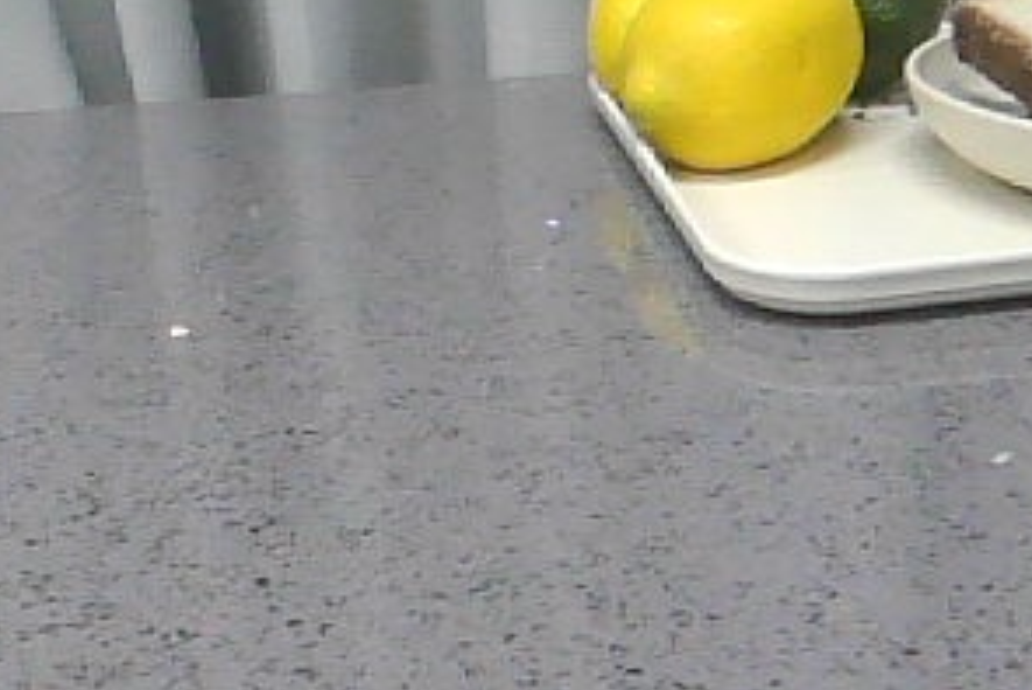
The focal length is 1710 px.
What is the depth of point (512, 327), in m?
0.43
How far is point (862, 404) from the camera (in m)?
0.37
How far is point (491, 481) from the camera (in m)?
0.35
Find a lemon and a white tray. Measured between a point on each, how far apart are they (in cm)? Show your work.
Lemon: at (743, 54), depth ≈ 50.3 cm
White tray: at (876, 222), depth ≈ 48.0 cm
Gap across the image ≈ 6.3 cm
Depth gap = 50.3 - 48.0 = 2.3 cm
Distance = sqrt(gap across the image^2 + depth gap^2) = sqrt(6.3^2 + 2.3^2) = 6.7 cm
